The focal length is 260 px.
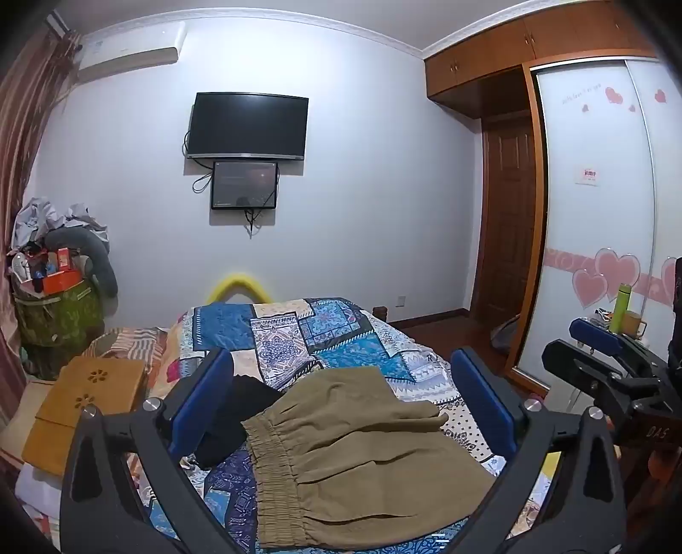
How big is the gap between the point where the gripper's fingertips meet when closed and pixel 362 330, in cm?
75.1

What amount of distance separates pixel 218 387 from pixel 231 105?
1664 millimetres

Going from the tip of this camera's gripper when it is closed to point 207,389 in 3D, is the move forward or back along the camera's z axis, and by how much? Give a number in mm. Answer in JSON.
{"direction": "back", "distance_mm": 48}

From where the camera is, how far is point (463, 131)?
205.6 cm

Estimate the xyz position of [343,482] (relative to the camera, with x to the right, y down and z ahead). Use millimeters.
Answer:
(1, 256, 249)

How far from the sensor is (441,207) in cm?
212.0

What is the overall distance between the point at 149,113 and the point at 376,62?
1.69 meters

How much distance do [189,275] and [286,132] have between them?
106.1 centimetres

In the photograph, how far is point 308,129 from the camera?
1.52 metres

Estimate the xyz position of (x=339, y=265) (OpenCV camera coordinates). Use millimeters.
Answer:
(-21, -65, 1836)

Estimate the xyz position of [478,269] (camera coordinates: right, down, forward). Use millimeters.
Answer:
(1331, -53, 2317)

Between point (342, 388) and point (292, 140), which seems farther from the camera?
point (292, 140)

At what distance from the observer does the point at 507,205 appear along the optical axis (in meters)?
1.93

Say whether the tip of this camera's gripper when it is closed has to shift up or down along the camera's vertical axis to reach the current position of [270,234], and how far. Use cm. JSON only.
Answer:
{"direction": "up", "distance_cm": 29.0}

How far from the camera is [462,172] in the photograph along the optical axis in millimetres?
2147

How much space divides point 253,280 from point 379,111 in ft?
4.96

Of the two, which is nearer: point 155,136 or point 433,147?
point 155,136

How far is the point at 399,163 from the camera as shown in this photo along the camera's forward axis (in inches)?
72.83

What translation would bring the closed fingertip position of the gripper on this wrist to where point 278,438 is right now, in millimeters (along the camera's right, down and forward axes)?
(-103, 229, 225)

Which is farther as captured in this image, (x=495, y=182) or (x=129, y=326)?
(x=495, y=182)

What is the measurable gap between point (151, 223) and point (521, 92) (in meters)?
2.68

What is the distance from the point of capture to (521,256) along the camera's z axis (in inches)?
72.80

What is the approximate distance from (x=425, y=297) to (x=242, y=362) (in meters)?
1.88

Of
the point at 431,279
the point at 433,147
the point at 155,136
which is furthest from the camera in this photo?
the point at 431,279

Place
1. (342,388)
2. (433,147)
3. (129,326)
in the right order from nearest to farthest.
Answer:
(342,388), (129,326), (433,147)

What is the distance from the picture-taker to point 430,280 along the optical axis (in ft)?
7.38

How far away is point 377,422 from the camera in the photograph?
1.294 feet
